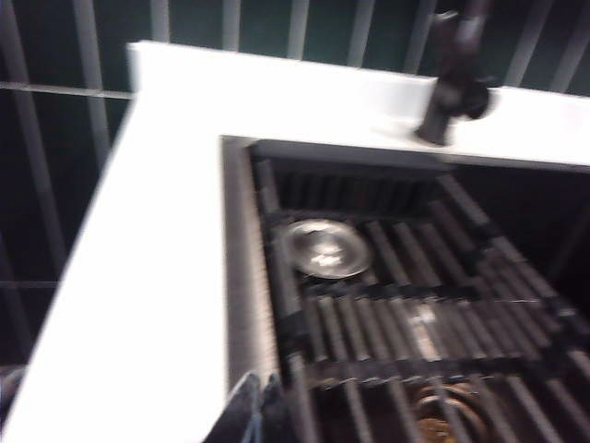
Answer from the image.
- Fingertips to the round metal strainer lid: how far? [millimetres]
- Roughly 286mm
